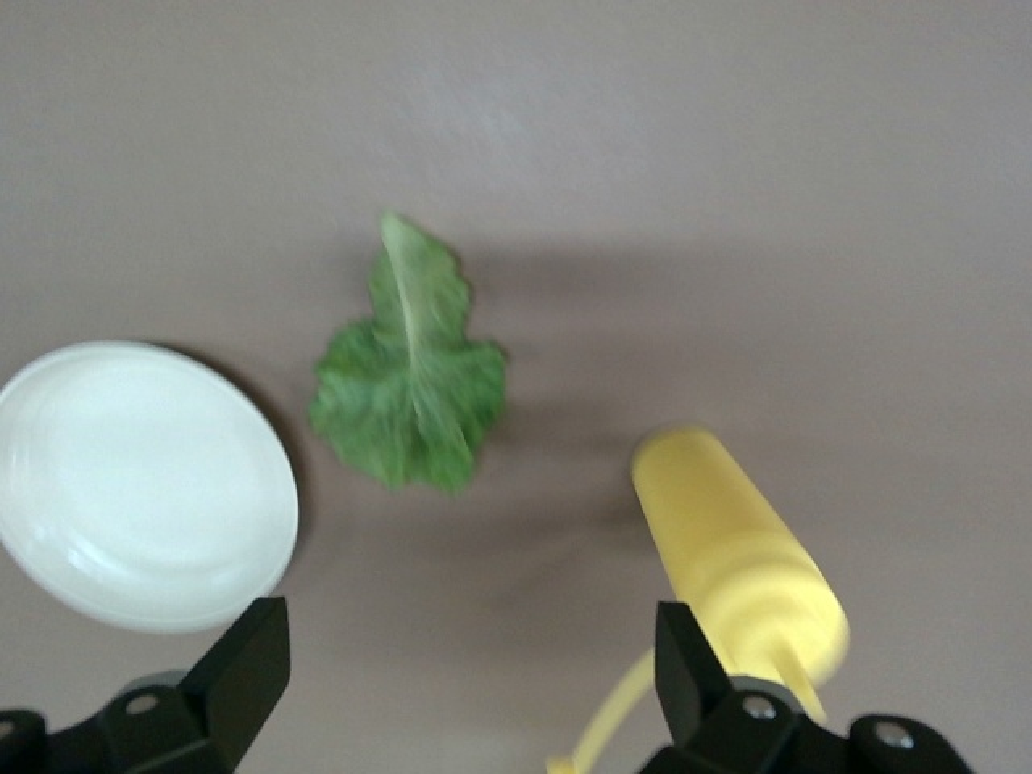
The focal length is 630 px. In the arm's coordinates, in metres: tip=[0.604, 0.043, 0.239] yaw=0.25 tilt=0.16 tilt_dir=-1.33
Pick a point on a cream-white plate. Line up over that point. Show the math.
Cream-white plate: at (137, 479)
Going straight down, the gripper lands at: (499, 381)
Offset right in the image: about -0.244 m
Offset up in the image: about -0.065 m
Image right, in the arm's axes = (cos(yaw), sin(yaw)) = (cos(0.25), sin(0.25)) = (0.969, 0.247)
Image up, in the arm's axes = (-sin(yaw), cos(yaw)) = (-0.247, 0.969)
Move = offset right * image right + offset up * image up = -0.244 * (0.969, 0.247) + (-0.065) * (-0.247, 0.969) = (-0.220, -0.123) m
Target = tip + move = (0.604, 0.043) + (-0.220, -0.123) = (0.384, -0.080) m
Length of the move = sqrt((-0.220)^2 + (-0.123)^2) = 0.252 m
Lined up already (within 0.02 m)? 0.252 >= 0.02, so no
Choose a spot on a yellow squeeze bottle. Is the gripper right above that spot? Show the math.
Yellow squeeze bottle: at (737, 557)
Going straight down, the gripper lands at: (499, 381)
Offset right in the image: about 0.106 m
Offset up in the image: about -0.043 m
Image right, in the arm's axes = (cos(yaw), sin(yaw)) = (cos(0.25), sin(0.25)) = (0.969, 0.247)
Image up, in the arm's axes = (-sin(yaw), cos(yaw)) = (-0.247, 0.969)
Move = offset right * image right + offset up * image up = 0.106 * (0.969, 0.247) + (-0.043) * (-0.247, 0.969) = (0.113, -0.015) m
Target = tip + move = (0.604, 0.043) + (0.113, -0.015) = (0.717, 0.028) m
Length of the move = sqrt(0.113^2 + (-0.015)^2) = 0.114 m
Lined up (within 0.02 m)? 0.114 >= 0.02, so no
